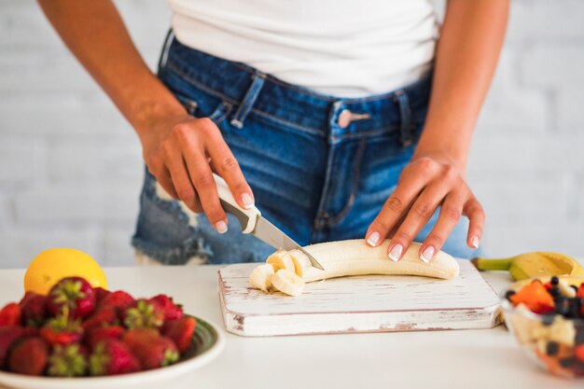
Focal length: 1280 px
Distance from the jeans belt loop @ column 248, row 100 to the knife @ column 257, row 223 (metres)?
About 0.200 metres
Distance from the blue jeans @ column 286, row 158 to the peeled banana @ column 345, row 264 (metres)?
About 0.231 metres
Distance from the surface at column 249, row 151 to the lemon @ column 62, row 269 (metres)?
About 0.306 metres
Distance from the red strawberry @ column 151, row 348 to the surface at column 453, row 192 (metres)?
About 0.378 metres
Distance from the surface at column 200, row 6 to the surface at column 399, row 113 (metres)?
About 0.223 metres
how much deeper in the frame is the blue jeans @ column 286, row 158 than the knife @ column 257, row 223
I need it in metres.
About 0.178 metres
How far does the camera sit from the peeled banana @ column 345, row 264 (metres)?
About 1.054 metres
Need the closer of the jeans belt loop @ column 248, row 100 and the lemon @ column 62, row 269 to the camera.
The lemon
